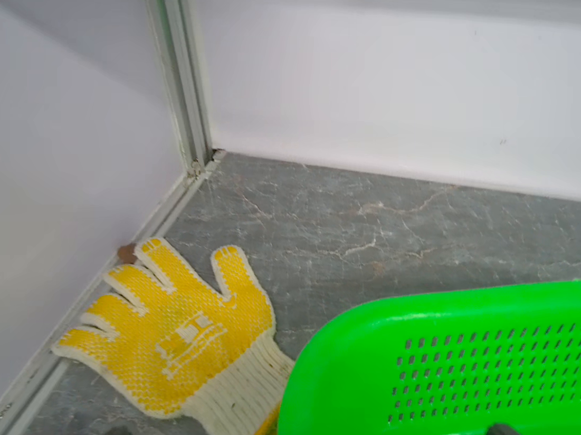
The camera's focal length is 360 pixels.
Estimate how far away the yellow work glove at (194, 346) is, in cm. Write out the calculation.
Physical size ≈ 13.8 cm
Opposite edges: (149, 415), (249, 265)
Size in the image = √((249 − 149)² + (415 − 265)²) = 180 px
Depth = focal length × physical size ÷ size in the image = 360 × 13.8 ÷ 180 = 27.6 cm
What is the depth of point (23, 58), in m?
0.278
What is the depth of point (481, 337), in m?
0.197
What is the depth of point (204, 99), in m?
0.501
